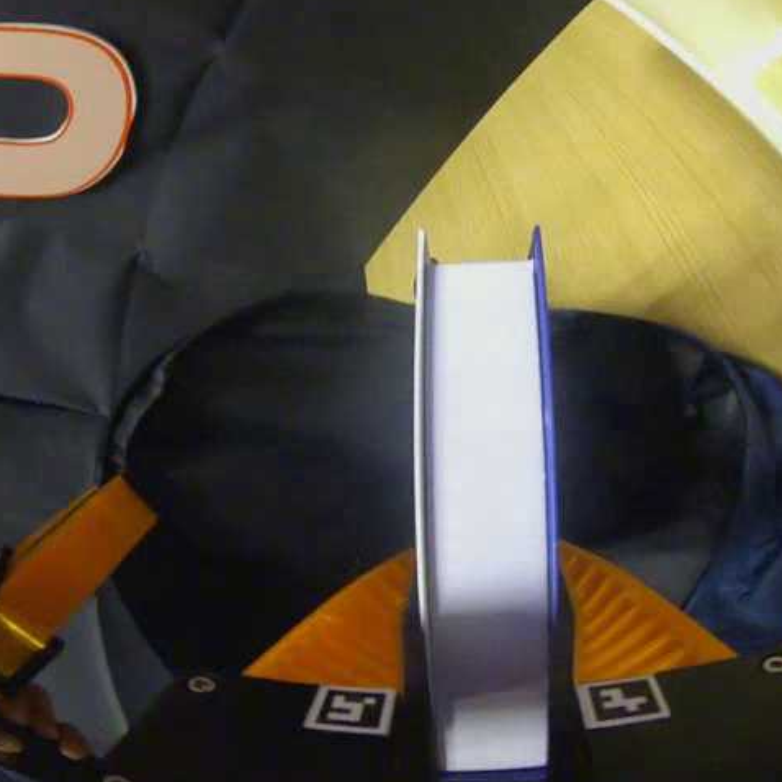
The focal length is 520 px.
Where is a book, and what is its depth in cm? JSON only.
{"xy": [486, 437], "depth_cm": 14.9}
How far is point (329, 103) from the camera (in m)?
0.480
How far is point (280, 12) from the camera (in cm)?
36.2
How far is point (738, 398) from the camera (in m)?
0.274
